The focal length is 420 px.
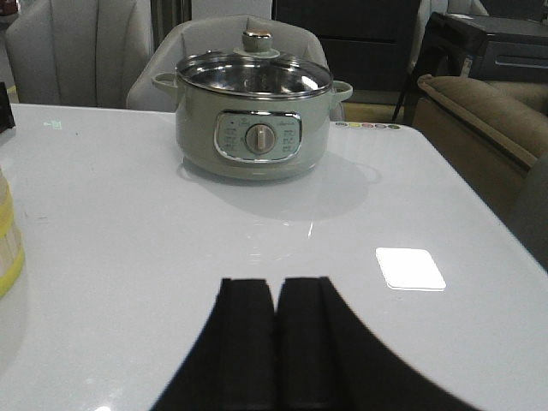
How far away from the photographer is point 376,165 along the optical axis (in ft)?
2.366

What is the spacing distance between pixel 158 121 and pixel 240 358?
77.7cm

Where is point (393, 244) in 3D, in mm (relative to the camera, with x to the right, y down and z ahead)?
(152, 61, 525)

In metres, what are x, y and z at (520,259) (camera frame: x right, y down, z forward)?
(0.306, 0.078, 0.523)

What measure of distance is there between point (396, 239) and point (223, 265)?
224 mm

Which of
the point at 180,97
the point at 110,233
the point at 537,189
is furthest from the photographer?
the point at 537,189

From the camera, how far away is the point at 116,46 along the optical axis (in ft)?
4.574

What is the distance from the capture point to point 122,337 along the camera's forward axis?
1.227ft

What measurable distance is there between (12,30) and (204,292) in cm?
132.5

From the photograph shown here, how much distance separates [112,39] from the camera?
4.581ft

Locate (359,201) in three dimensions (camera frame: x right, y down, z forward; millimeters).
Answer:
(127, 9, 610)

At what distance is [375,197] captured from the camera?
0.627m

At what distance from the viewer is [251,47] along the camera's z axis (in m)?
0.615

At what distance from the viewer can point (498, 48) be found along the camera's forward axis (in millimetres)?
1641

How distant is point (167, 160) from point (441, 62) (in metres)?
1.646

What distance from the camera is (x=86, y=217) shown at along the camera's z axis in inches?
20.74

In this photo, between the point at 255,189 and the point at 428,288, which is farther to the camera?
the point at 255,189

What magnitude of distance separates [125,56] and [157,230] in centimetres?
104.0

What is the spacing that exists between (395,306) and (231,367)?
1.251 feet

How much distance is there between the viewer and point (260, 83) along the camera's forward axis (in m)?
0.600

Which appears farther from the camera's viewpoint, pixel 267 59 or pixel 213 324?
pixel 267 59

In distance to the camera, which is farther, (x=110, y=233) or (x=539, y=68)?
(x=539, y=68)

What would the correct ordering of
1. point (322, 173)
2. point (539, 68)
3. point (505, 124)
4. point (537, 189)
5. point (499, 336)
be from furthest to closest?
point (539, 68), point (505, 124), point (537, 189), point (322, 173), point (499, 336)
